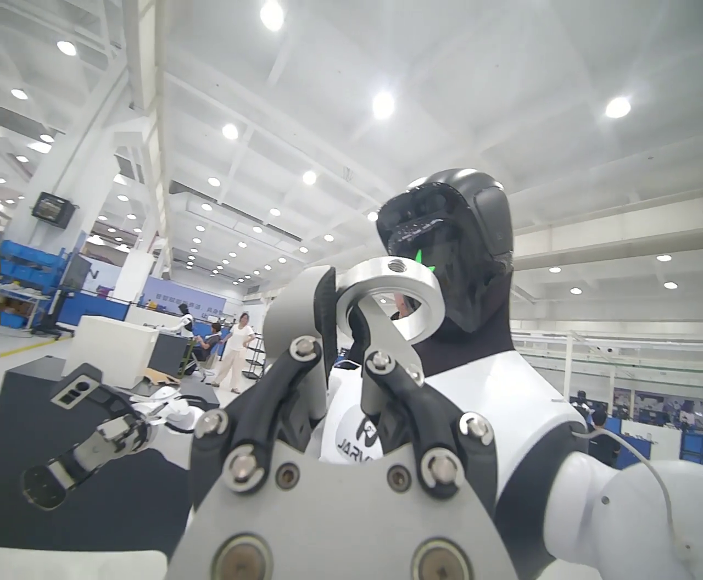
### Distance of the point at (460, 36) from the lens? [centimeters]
325.6

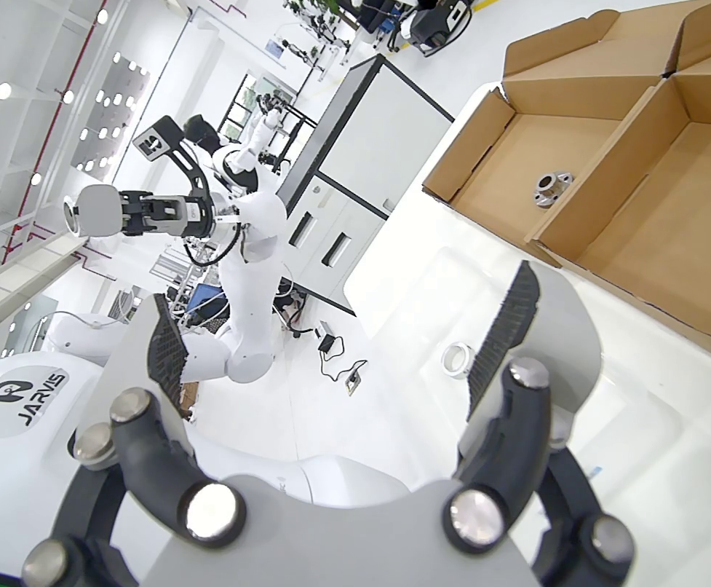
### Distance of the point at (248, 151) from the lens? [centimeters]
165.3

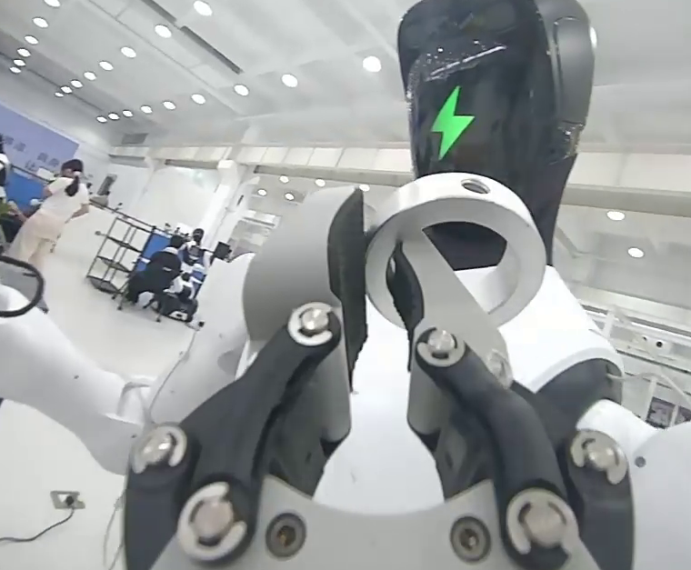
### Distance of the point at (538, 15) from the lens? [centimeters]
29.3

